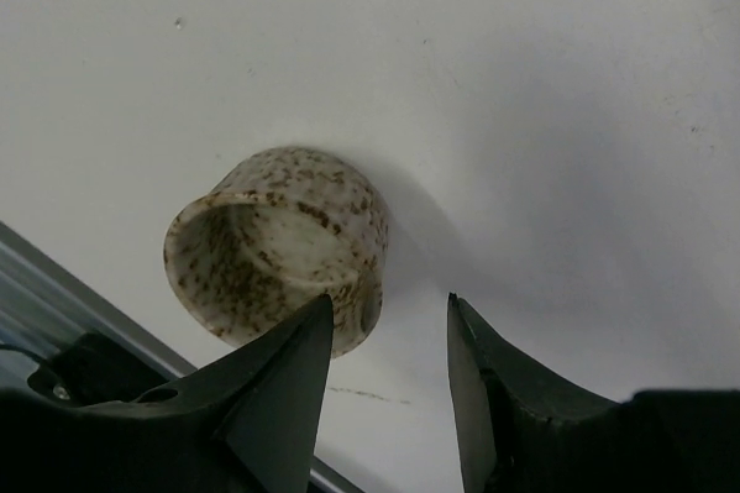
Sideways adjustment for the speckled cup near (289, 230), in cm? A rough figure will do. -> Left by 4 cm.
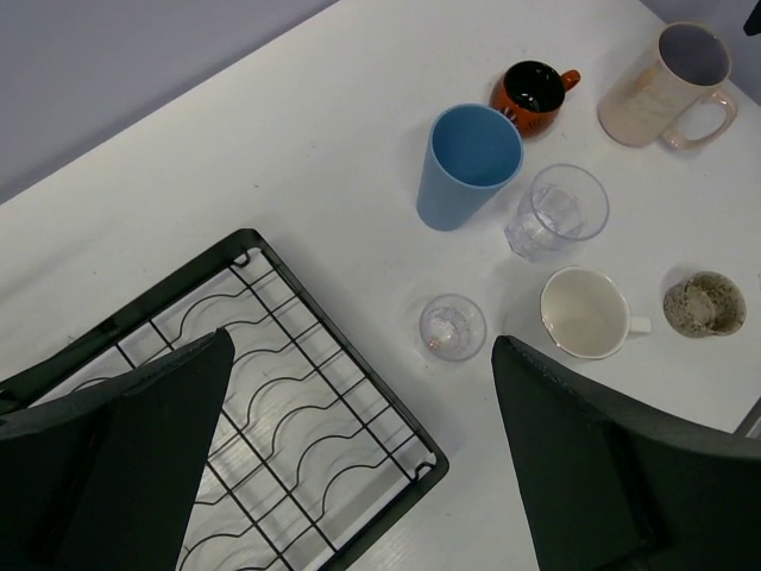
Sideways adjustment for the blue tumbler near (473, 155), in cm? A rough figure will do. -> Right by 10 cm.
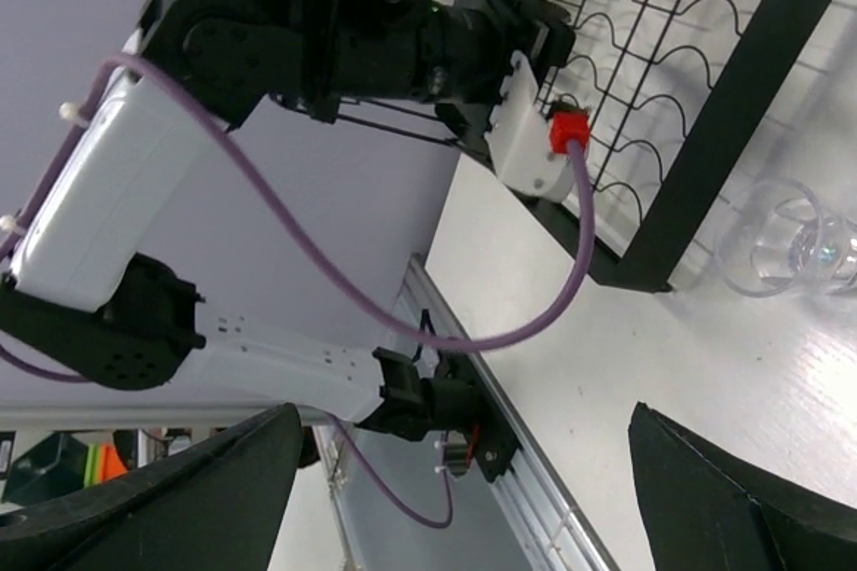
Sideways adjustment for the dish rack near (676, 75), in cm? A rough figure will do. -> Right by 16 cm.
